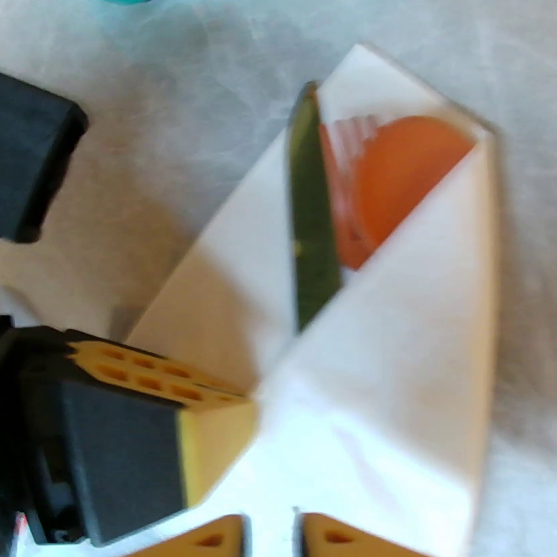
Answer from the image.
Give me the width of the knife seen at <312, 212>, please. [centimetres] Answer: Around 1.4 cm across.
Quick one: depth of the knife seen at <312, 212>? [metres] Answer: 0.146 m, roughly.
